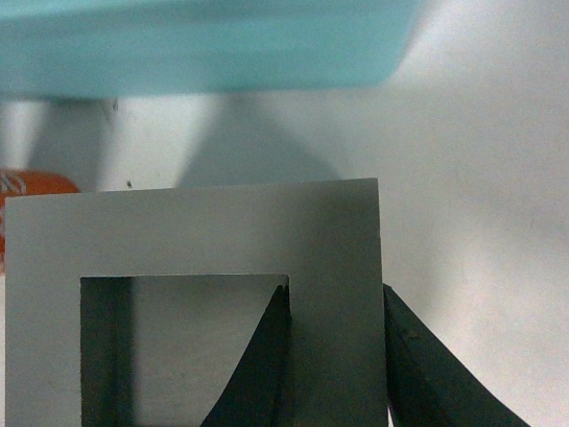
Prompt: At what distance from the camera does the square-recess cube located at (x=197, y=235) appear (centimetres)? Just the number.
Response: 9.2

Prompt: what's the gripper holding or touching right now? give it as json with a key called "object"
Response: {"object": "grey block with a square recess"}

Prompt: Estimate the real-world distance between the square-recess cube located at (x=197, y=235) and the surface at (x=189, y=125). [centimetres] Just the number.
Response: 10.8

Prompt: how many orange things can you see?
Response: there's just one orange thing, partly in view at the left edge.

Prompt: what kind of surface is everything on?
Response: a plain, whitish surface

